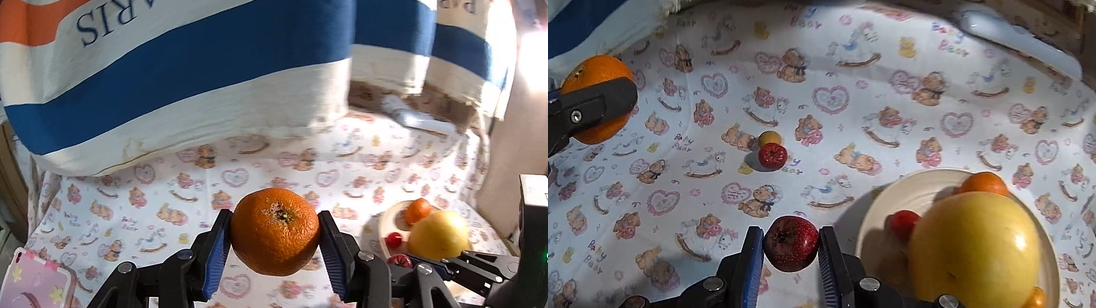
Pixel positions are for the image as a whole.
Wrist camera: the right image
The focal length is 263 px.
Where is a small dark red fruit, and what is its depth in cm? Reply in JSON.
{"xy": [792, 249], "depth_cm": 10.8}
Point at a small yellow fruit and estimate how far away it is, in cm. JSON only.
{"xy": [769, 137], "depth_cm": 26.7}
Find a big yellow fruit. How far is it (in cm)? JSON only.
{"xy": [974, 253], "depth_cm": 9.9}
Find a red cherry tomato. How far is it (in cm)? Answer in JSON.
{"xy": [902, 222], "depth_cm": 18.4}
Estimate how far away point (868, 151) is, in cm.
26.5
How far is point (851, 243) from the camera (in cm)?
19.7
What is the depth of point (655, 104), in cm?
31.8
